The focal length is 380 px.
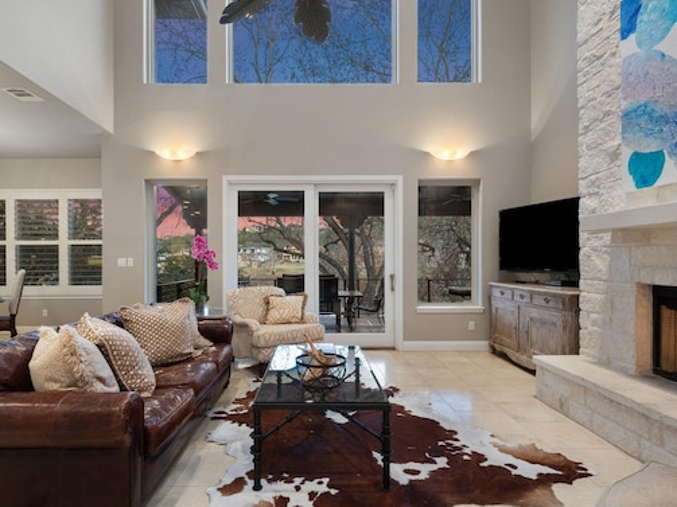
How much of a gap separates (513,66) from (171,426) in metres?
5.89

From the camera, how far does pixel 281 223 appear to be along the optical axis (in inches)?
207

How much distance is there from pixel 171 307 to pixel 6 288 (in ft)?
16.2

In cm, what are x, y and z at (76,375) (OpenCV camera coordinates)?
(-131, 61, 177)

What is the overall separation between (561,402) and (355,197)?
11.0 ft

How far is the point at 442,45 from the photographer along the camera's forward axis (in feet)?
18.2

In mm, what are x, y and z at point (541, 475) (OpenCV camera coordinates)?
(1159, 1280, 2227)

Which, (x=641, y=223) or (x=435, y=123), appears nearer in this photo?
(x=641, y=223)

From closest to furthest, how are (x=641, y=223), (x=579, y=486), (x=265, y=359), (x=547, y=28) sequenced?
(x=579, y=486)
(x=641, y=223)
(x=265, y=359)
(x=547, y=28)

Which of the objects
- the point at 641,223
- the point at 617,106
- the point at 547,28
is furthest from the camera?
the point at 547,28

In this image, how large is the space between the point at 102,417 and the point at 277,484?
39.7 inches

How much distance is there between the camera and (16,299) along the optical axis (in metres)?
4.51

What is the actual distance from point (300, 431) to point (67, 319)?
17.0ft

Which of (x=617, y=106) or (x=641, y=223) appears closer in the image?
(x=641, y=223)

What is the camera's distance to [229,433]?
2.62 meters

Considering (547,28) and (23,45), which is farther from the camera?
(547,28)

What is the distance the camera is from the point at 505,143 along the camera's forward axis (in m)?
5.38

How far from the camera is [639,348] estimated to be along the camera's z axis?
2.98 meters

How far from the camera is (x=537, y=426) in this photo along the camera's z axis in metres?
2.92

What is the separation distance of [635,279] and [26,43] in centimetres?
543

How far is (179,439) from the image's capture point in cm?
216

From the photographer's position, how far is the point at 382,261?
539 centimetres

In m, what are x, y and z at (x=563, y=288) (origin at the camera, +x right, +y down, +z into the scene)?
(2.31, 0.37, 4.10)
